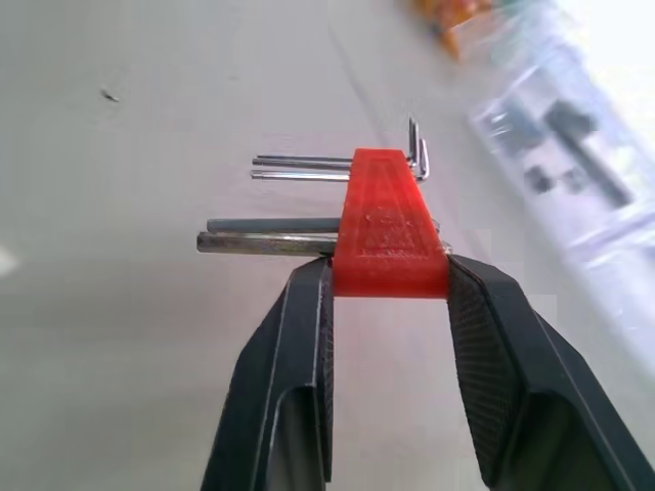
How far away from the viewer does the surface at column 576, row 252 sit? Round it.
=> The estimated depth of the surface at column 576, row 252 from the camera is 32 cm.
The surface at column 497, row 348 vs the surface at column 611, row 268, which is nearer the lens?
=> Of the surface at column 611, row 268 and the surface at column 497, row 348, the one nearer the lens is the surface at column 497, row 348.
How much distance separates the camera from the surface at column 389, row 244? Round it.
=> Looking through the camera, the surface at column 389, row 244 is about 9 cm away.
Check which of the surface at column 510, row 466 and the surface at column 583, row 173 is farther from the camera.
=> Between the surface at column 510, row 466 and the surface at column 583, row 173, the one lying at greater depth is the surface at column 583, row 173.
What's the camera's distance to the surface at column 574, row 385? Round it.
=> The distance between the camera and the surface at column 574, row 385 comes out to 6 cm.
Give an estimate of the distance between the surface at column 389, row 244 and the surface at column 510, row 466. Round it.
=> Taking depth into account, the surface at column 389, row 244 and the surface at column 510, row 466 are 5 cm apart.
Give me the direct distance from the surface at column 611, row 268 to the surface at column 574, row 385. Round it.
=> The surface at column 611, row 268 and the surface at column 574, row 385 are 31 cm apart.
